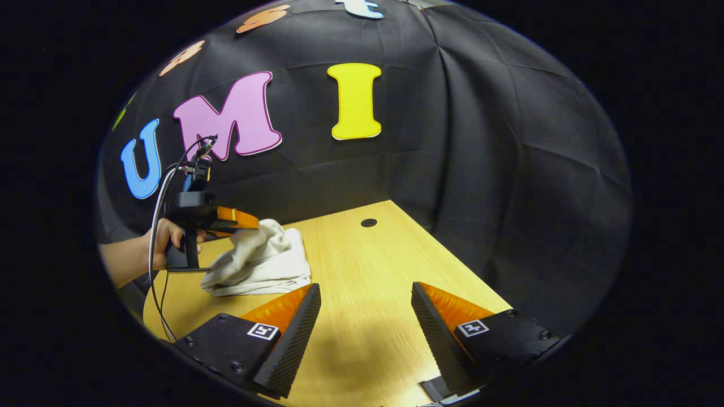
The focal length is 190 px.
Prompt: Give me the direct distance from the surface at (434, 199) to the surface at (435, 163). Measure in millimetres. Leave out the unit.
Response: 168

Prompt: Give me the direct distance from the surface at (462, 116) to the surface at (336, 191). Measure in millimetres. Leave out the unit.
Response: 542

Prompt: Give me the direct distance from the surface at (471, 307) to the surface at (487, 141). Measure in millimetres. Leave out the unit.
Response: 586

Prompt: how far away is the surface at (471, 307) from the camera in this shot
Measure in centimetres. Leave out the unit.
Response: 8.7

